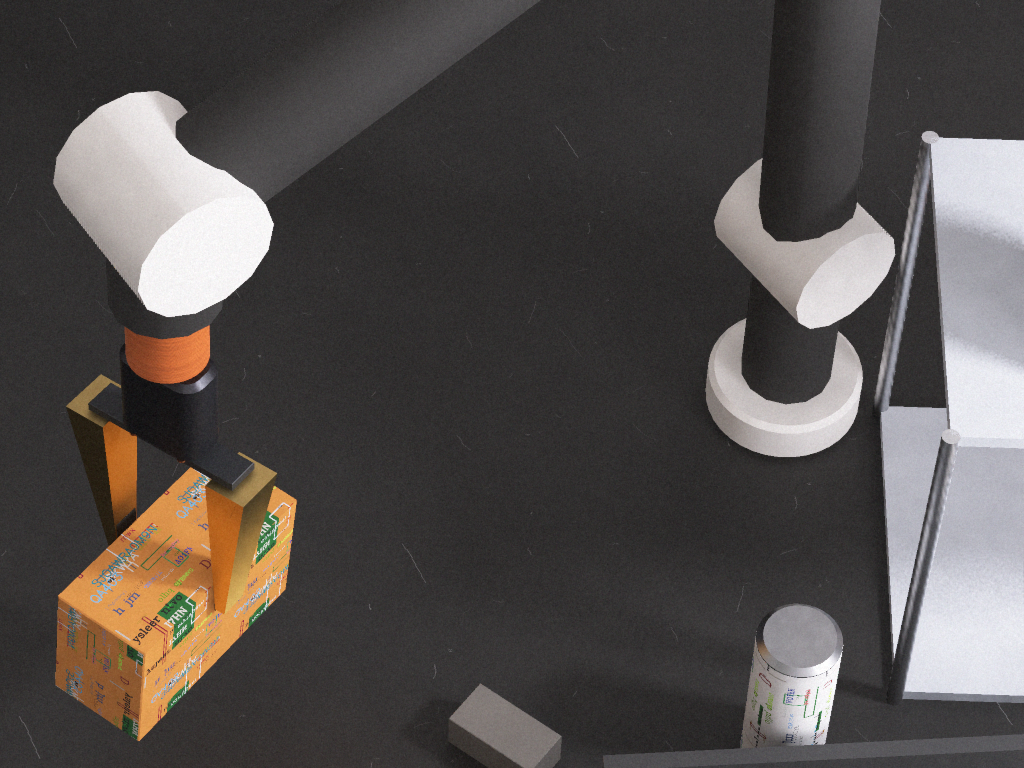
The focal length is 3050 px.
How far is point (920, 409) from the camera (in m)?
2.112
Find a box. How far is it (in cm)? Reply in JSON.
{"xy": [161, 608], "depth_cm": 176.7}
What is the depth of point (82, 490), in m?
2.071
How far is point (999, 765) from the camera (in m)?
1.884
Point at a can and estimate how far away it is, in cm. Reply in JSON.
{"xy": [792, 678], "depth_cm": 183.8}
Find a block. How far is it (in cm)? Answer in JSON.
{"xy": [502, 733], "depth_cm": 192.6}
